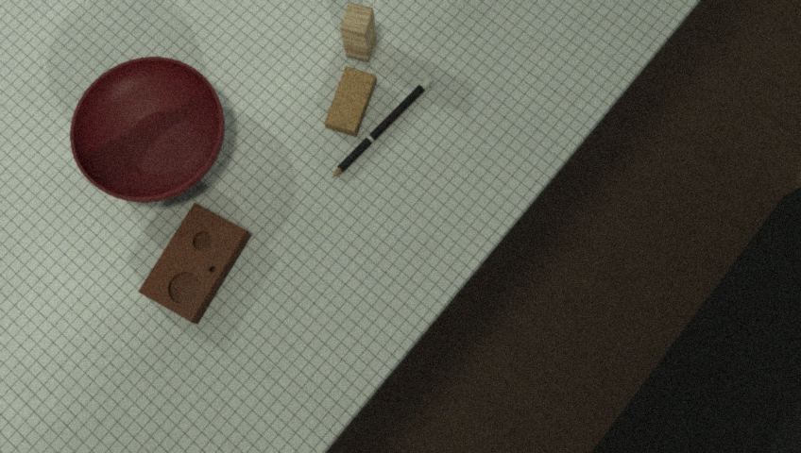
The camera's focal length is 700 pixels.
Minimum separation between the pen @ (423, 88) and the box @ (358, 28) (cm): 5
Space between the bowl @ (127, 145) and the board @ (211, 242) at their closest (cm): 1
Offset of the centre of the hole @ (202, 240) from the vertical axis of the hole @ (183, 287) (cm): 4
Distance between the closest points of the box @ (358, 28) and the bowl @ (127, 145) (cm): 12
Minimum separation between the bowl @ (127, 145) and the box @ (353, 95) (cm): 8
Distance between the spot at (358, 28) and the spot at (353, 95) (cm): 6
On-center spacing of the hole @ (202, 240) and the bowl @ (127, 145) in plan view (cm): 10
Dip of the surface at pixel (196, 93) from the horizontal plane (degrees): 42
